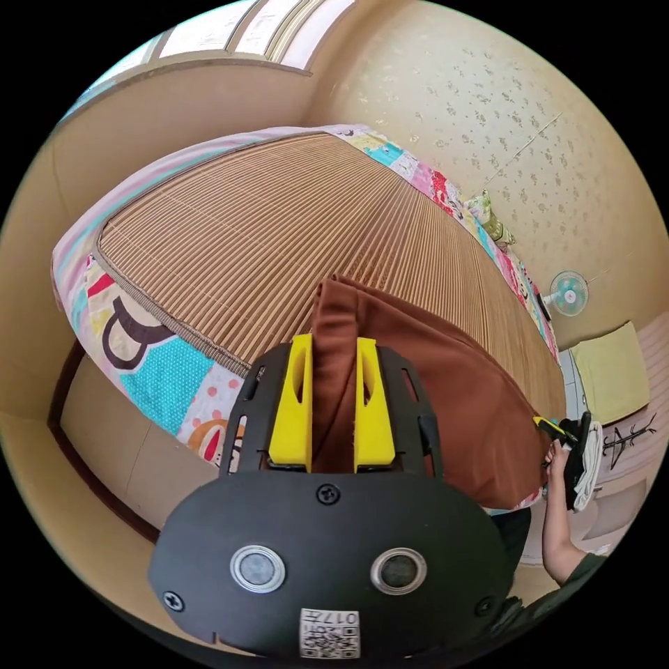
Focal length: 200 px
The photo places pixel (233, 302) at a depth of 8 inches.
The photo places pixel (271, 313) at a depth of 9 inches.
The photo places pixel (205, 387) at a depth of 7 inches.
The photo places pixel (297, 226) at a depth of 11 inches.
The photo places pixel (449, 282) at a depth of 17 inches.
